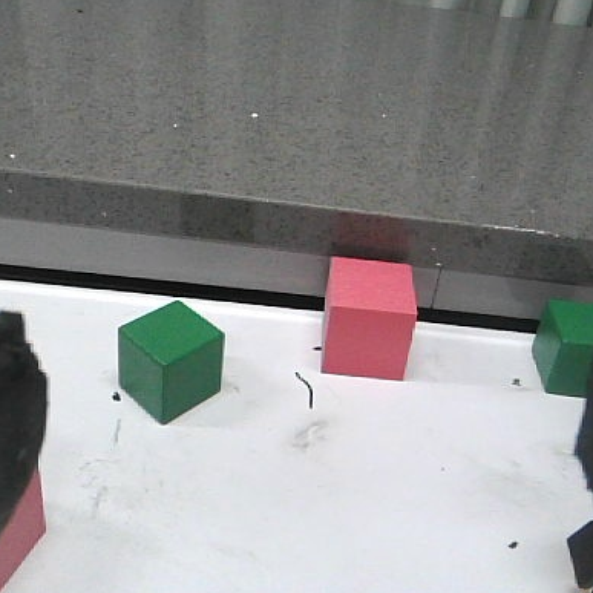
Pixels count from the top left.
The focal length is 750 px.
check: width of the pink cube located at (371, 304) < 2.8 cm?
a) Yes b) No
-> b
